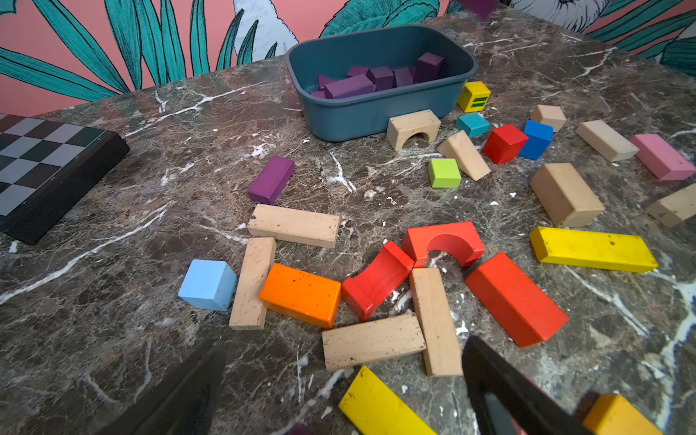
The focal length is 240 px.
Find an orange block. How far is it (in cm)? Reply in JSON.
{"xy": [301, 295], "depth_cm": 18.8}
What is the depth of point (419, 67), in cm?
37.3
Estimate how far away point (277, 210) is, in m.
0.252
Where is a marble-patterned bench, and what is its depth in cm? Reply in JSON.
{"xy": [112, 301], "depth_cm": 21.6}
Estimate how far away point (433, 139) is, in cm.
32.7
